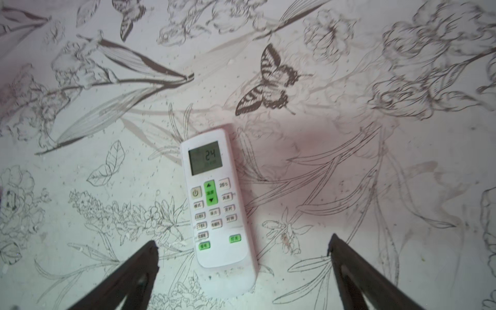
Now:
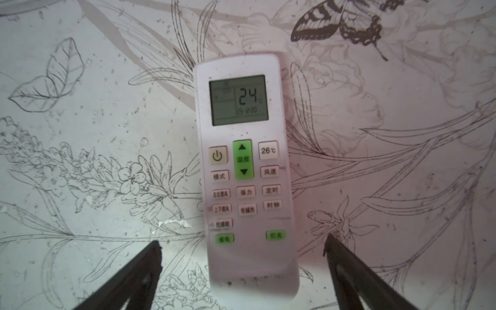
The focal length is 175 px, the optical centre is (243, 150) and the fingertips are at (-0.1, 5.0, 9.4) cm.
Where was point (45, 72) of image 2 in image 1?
[105, 162]
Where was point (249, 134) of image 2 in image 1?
[212, 176]
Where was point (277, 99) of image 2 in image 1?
[226, 153]
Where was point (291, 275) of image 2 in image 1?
[247, 266]
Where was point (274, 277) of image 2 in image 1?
[237, 268]
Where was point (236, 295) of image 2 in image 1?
[215, 286]
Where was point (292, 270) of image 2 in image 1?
[248, 261]
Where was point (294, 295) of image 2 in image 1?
[254, 282]
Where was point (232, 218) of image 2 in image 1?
[207, 231]
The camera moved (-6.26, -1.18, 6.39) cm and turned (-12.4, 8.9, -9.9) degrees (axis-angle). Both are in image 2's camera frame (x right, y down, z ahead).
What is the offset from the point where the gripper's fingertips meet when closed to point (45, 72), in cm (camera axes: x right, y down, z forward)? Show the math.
Match in image 1: (105, 162)
Lens distortion: small, but non-square pixels can throw off triangulation
Depth by eye: about 13.3 cm
Right of the camera: about -15.2 cm
Down from the camera: about -5.6 cm
From the fingertips = (right, down, depth) - fingertips = (-15.2, -5.6, 13.3) - (-0.1, 5.0, 9.4) = (-15.1, -10.6, 3.9) cm
Between the fingers? no
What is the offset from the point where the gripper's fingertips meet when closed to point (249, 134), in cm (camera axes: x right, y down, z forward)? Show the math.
Match in image 1: (212, 176)
Lens distortion: small
With the camera's turn undone = (212, 176) rotated by (12.4, -8.9, 9.9) degrees = (182, 130)
Parallax in x = 182 - 249 = -67 px
Pixels from centre = 182 - 243 = -61 px
Depth = (focal length * move right - pixels from centre * move ahead) / parallax = (175 * (-6.26) - (-61) * 6.39) / (-67) = (-1095.5 - (-389.79)) / (-67) = -705.71 / (-67) = 10.5 cm
Right of the camera = (x - centre x) * depth / focal length = (249 - 243) * 10.5 / 175 = 0.4 cm
Down from the camera = (y - centre y) * depth / focal length = (134 - 150) * 10.5 / 175 = -1.0 cm
From the fingertips = (right, down, depth) - fingertips = (0.4, -1.0, 10.5) - (-0.1, 5.0, 9.4) = (0.5, -6.0, 1.1) cm
Between the fingers? no
